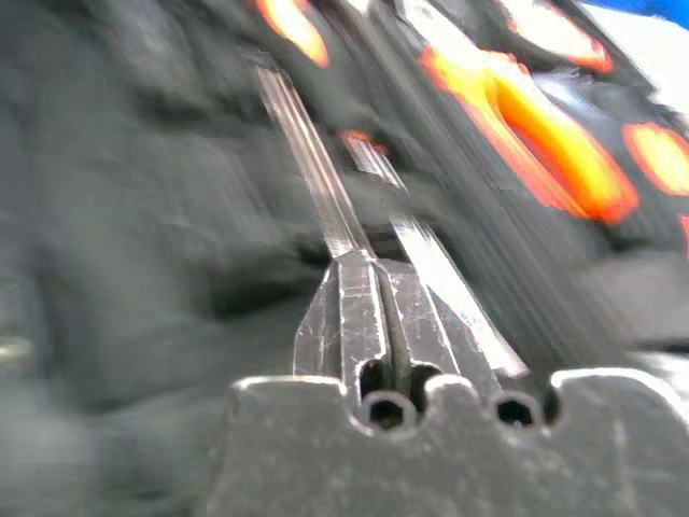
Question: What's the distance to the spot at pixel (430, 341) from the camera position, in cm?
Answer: ~7.1cm

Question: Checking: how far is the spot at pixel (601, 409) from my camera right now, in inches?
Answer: ~2.5in

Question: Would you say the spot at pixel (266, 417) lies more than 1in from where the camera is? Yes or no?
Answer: yes

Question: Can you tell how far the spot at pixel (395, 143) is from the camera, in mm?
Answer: ~169mm

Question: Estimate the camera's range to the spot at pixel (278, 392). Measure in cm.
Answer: ~6.9cm

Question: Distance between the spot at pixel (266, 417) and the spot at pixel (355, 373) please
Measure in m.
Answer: ~0.015m

